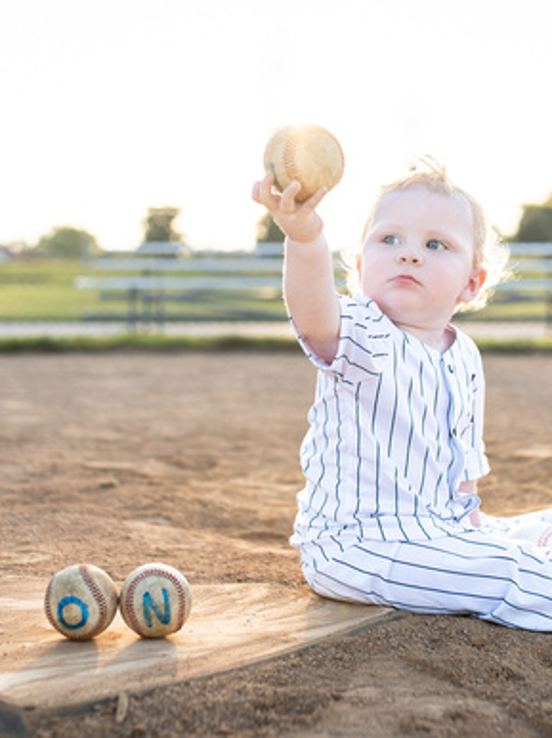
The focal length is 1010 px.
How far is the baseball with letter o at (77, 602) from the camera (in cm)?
202.9
